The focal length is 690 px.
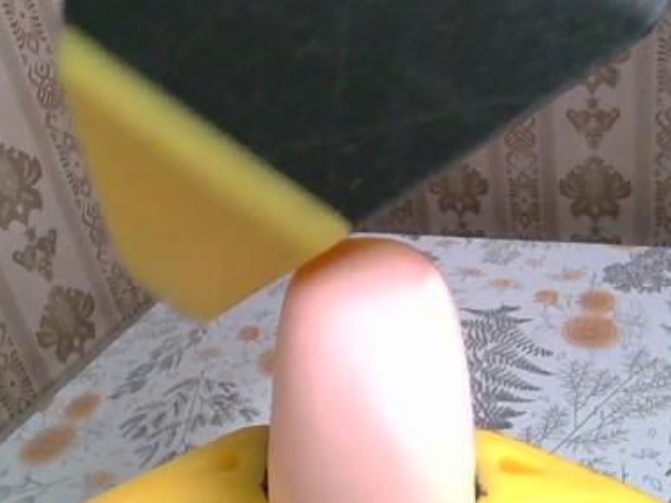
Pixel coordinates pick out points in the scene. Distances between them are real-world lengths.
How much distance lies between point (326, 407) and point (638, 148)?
64.0 cm

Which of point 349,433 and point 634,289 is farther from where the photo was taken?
point 634,289

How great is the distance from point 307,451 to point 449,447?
13 mm

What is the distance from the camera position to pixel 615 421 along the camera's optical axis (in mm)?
430

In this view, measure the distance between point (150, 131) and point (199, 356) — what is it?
0.532 metres

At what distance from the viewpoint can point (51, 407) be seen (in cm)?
55.6

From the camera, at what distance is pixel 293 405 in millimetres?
64

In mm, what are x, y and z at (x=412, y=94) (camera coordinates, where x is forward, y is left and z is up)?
(58, -7, 14)

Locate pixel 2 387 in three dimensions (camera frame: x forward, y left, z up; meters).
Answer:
(0.571, 0.272, -0.111)

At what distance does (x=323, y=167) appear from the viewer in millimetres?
62

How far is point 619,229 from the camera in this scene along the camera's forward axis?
2.205ft

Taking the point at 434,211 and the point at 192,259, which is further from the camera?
the point at 434,211

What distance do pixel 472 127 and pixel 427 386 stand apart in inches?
0.91

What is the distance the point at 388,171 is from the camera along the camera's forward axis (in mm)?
61

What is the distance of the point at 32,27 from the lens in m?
0.570

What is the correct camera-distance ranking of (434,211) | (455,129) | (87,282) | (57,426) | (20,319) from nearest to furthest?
1. (455,129)
2. (57,426)
3. (20,319)
4. (87,282)
5. (434,211)

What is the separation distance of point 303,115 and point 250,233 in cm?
1.3

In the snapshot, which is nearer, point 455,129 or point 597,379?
point 455,129

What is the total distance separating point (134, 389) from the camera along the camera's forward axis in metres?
0.554

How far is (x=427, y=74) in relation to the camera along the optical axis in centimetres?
5.8

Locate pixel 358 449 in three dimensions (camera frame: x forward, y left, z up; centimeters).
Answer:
(5.9, -0.2, -1.7)

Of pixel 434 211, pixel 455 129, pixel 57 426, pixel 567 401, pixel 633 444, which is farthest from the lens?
pixel 434 211

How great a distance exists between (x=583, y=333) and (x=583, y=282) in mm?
71
